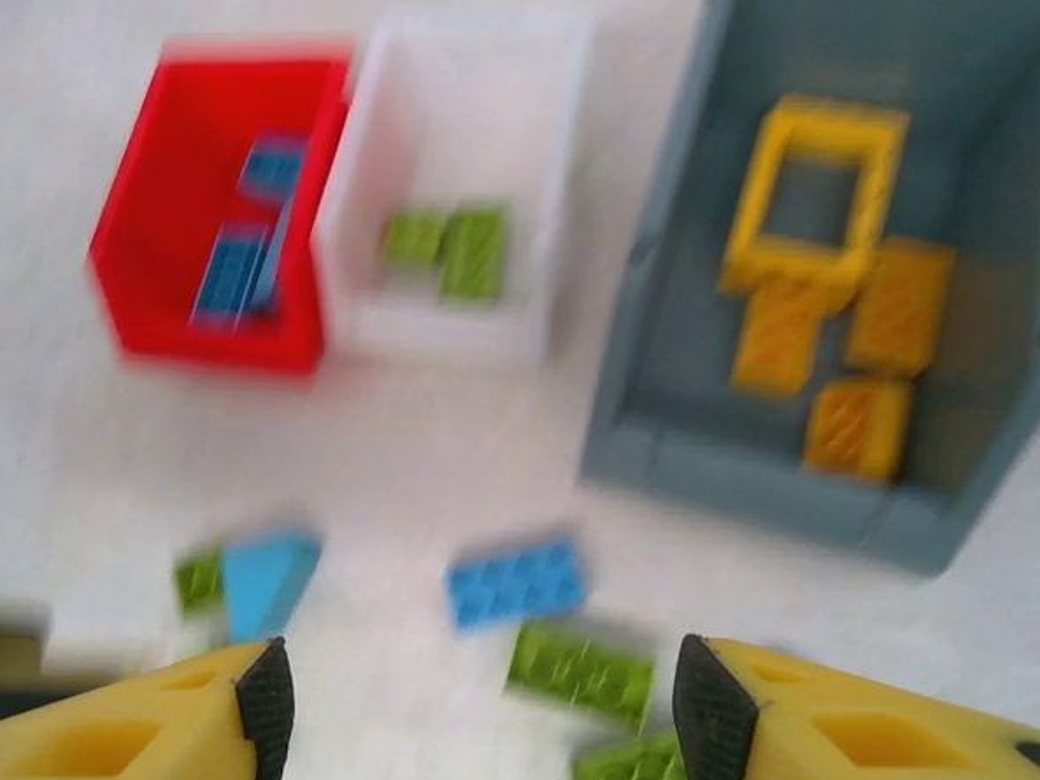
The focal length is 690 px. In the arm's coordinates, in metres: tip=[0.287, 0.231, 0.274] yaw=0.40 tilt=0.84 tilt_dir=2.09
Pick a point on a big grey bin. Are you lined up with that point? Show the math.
Big grey bin: pixel (742, 467)
Spot straight below the gripper: (554, 681)
Gap right in the picture ≈ 0.085 m
Gap up in the picture ≈ 0.082 m
Picture right, in the arm's axes = (cos(yaw), sin(yaw)) = (cos(0.40), sin(0.40)) = (0.921, 0.389)
Picture up, in the arm's axes = (-sin(yaw), cos(yaw)) = (-0.389, 0.921)
Move = gap right · picture right + gap up · picture up = 0.085 · (0.921, 0.389) + 0.082 · (-0.389, 0.921) = (0.046, 0.109) m
Goal = tip + move = (0.287, 0.231) + (0.046, 0.109) = (0.333, 0.340) m
Distance to move = √(0.046² + 0.109²) = 0.118 m
Lined up (within 0.02 m)? 0.118 ≥ 0.02, so no
